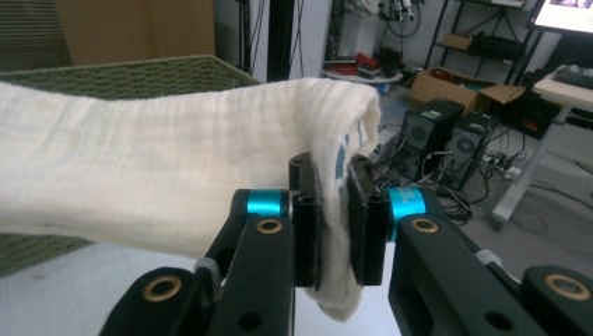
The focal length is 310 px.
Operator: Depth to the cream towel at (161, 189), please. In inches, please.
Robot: 5.6 in.
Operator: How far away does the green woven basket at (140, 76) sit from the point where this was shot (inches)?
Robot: 20.4 in.
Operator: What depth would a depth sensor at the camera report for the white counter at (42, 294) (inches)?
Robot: 11.0 in.
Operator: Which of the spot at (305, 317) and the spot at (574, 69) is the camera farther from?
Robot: The spot at (574, 69).
